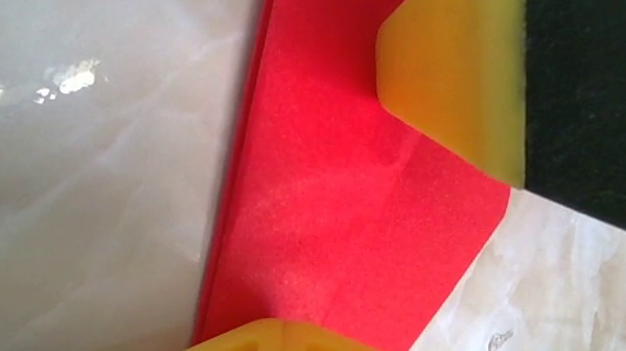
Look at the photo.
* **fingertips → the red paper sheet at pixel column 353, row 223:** 0.03 m
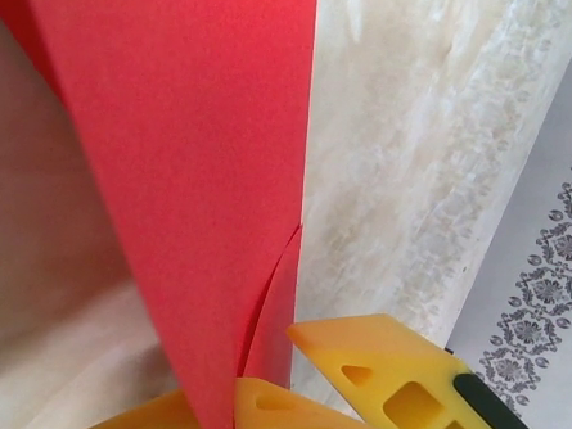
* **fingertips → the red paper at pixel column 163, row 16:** 0.07 m
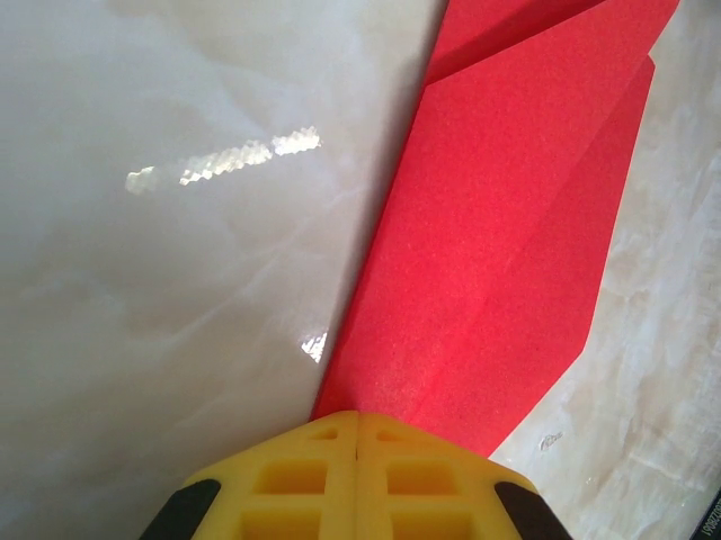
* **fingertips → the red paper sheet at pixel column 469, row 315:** 0.04 m
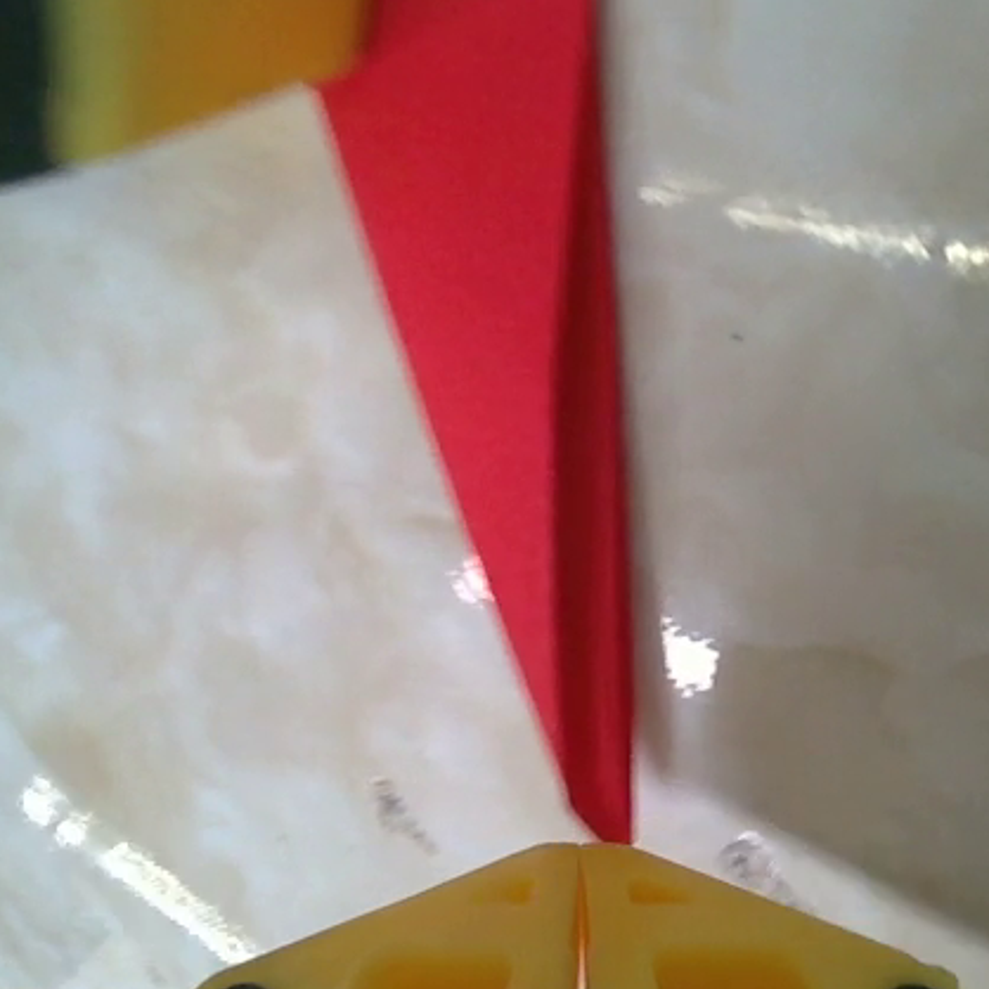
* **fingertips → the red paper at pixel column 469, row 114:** 0.08 m
